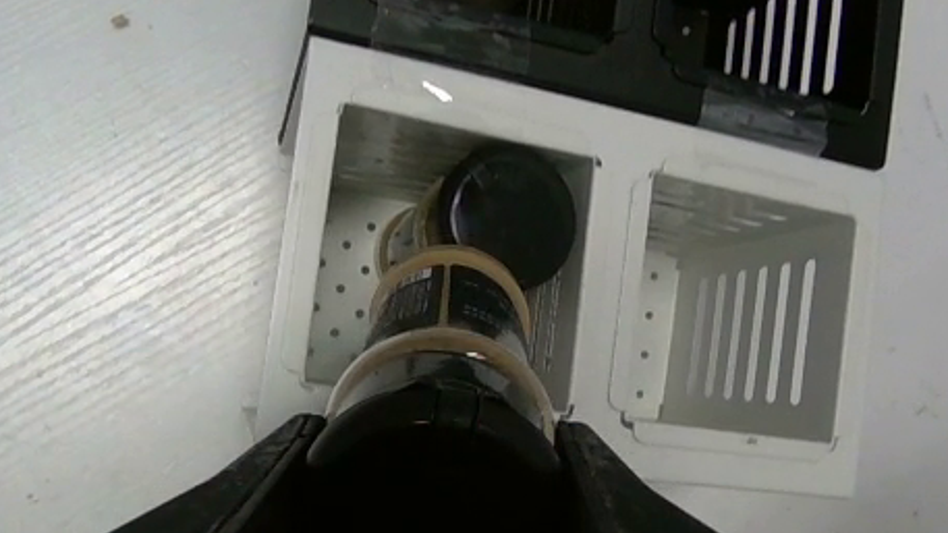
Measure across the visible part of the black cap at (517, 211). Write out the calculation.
Actual size ≈ 3.9 cm
Endpoints: (455, 170), (571, 247)
Size in the image = sqrt((571 - 455)^2 + (247 - 170)^2) = 139 px
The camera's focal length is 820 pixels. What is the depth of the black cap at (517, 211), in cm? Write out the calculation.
Depth = focal length * actual size / size in the image = 820 * 3.9 / 139 = 23.0 cm
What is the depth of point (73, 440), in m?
0.31
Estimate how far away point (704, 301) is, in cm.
33.9
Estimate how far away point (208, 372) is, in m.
0.33
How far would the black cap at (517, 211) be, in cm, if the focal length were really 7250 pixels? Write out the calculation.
Depth = focal length * actual size / size in the image = 7250 * 3.9 / 139 = 203.4 cm
